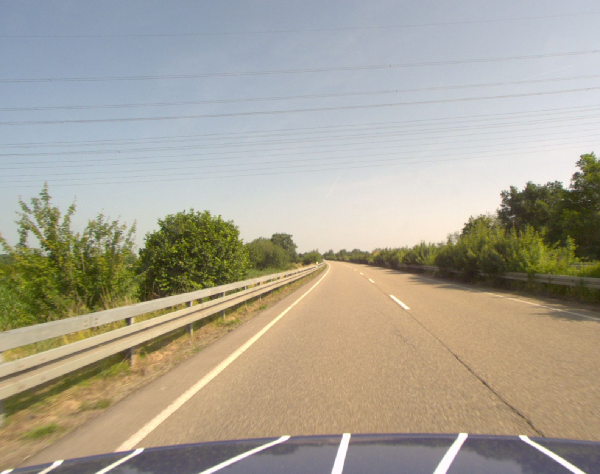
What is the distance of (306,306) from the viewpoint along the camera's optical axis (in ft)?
40.6

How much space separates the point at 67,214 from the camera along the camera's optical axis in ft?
33.5

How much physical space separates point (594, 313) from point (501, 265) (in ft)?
20.3

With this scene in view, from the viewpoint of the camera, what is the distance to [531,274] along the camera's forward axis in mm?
11721

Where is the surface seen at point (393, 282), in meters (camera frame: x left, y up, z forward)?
(-6.15, -2.97, 21.69)

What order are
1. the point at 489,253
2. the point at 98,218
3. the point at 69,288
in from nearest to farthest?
the point at 69,288
the point at 98,218
the point at 489,253

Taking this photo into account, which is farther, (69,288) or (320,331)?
(69,288)

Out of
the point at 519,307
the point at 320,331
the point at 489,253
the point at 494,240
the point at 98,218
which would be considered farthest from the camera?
the point at 494,240

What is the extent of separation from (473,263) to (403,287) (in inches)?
151

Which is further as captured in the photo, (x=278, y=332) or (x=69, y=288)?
(x=69, y=288)

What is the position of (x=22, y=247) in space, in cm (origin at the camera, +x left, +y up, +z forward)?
(730, -34, 1038)

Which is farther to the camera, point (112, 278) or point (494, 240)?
point (494, 240)

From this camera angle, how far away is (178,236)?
538 inches

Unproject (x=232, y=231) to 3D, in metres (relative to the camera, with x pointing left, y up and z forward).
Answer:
(2.74, 0.18, 15.20)

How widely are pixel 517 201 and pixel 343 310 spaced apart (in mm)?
59721

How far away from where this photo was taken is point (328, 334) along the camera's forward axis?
7490mm

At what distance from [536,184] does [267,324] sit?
212 feet

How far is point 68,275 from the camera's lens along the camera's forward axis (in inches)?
391

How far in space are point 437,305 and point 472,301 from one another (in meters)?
1.54

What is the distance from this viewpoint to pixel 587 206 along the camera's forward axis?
4443 cm

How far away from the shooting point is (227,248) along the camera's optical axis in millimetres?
13778

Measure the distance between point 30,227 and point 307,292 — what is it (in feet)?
35.0

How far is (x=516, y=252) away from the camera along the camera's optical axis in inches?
541
